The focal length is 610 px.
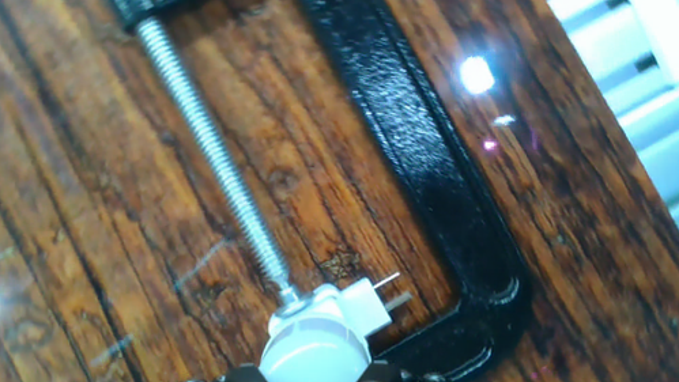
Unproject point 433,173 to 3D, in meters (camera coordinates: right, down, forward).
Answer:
(0.053, -0.010, 0.347)

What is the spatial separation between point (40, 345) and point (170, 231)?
9.7 cm

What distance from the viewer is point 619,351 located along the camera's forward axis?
365mm

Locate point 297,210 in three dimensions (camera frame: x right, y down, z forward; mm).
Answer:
(-24, 11, 353)

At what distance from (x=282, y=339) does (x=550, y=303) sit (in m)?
0.174

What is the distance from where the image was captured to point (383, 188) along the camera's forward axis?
35.6 cm

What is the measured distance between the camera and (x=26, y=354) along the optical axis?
34.2cm

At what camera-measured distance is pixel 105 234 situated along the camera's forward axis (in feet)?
1.131

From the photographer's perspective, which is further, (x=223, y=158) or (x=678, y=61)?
(x=678, y=61)

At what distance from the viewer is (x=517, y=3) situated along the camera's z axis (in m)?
0.360

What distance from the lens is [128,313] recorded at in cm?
34.5

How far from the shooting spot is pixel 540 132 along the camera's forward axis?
36.1cm

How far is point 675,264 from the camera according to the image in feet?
1.206

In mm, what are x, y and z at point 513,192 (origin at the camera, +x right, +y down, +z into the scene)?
(101, 1, 360)

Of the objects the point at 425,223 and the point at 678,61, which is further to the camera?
the point at 678,61

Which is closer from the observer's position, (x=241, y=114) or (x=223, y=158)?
(x=223, y=158)

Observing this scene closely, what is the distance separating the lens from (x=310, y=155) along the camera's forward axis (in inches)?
13.90

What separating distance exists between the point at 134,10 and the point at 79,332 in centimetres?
18.0

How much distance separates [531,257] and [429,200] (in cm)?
7.1

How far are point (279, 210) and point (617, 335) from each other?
0.691ft

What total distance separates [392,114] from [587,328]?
0.169 metres
